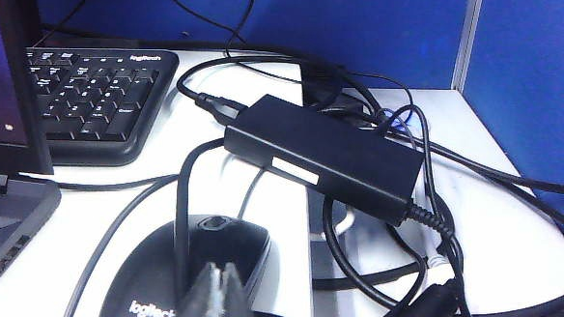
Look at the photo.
To push the black power adapter seen at x=328, y=155 toward the black Logitech mouse seen at x=163, y=284, should I put my hand on the right or left side of the black power adapter seen at x=328, y=155, as seen from the camera?
right
Reading the photo row by row from the top, which of the black Logitech mouse seen at x=163, y=284 or the black power adapter seen at x=328, y=155 would you reach first?
the black power adapter
If the camera were rotated 180 degrees about its viewing axis, would the black power adapter seen at x=328, y=155 appear to the left of the gripper?
yes
